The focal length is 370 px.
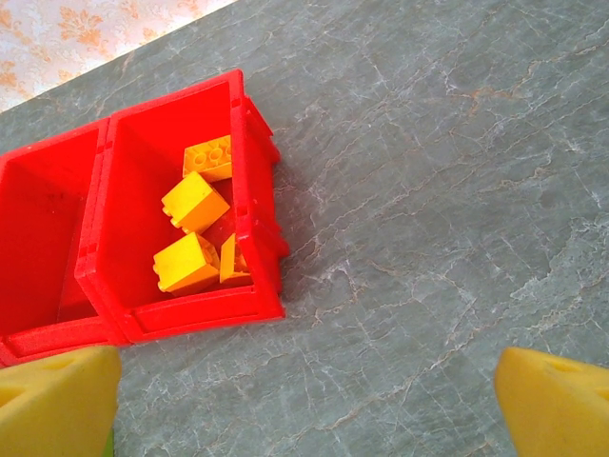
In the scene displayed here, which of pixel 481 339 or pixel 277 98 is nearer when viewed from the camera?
pixel 481 339

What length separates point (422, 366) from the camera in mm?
234

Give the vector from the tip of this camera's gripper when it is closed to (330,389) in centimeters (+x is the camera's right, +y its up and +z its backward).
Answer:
(1.4, -7.4, -15.3)

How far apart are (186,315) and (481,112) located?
0.881 feet

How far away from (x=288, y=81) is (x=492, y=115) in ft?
0.63

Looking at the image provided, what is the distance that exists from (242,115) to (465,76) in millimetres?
190

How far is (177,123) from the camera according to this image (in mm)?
311

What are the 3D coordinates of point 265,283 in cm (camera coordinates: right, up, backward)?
(-2.7, -3.6, -23.5)

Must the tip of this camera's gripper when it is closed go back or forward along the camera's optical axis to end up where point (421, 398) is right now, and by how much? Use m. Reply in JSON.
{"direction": "forward", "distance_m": 0.134}

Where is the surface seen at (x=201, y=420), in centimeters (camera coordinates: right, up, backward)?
(-7.7, -14.0, -26.5)

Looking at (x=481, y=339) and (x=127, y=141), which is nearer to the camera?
(x=481, y=339)

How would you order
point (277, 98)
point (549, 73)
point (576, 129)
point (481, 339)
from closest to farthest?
point (481, 339) < point (576, 129) < point (549, 73) < point (277, 98)

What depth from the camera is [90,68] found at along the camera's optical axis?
1.655 feet

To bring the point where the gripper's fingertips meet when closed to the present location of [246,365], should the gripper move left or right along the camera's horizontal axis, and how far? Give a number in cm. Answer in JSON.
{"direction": "left", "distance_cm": 4.5}

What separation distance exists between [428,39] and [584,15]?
119 mm

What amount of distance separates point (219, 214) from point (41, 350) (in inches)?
6.88

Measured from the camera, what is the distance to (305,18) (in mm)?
399

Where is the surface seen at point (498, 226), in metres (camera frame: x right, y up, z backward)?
(0.130, 0.000, -0.253)

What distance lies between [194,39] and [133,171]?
232mm

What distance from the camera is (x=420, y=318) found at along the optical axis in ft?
0.81

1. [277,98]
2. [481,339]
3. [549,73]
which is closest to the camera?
[481,339]

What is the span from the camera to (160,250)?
311 millimetres

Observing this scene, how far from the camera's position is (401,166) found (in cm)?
29.4

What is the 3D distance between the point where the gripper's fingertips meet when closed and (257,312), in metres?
0.16

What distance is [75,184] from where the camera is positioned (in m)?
0.37

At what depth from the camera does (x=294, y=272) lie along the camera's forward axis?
0.942ft

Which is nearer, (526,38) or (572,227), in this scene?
(572,227)
